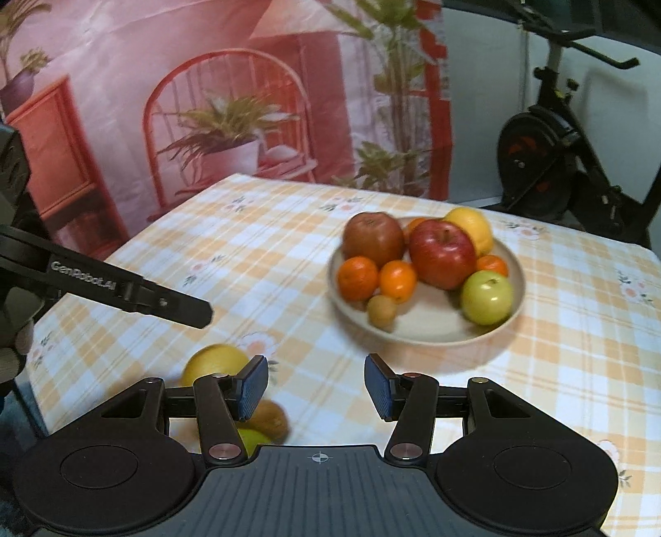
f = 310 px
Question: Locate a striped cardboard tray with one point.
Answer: Not in view.

Question: In this photo, does the beige plate lie less than 40 centimetres from the point the shot was taken from?
Answer: Yes.

Question: Give a pixel on a kiwi, and its distance along the optical axis in centimetres.
Answer: (271, 419), 19 centimetres

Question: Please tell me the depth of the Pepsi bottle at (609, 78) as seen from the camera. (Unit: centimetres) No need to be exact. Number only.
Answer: Not visible.

Question: At what distance from the camera does the printed curtain at (207, 103) appear? (Unit: centimetres) No need to be exact. Number only.
Answer: 58

Question: Do you have the green apple in sight?
Answer: Yes.

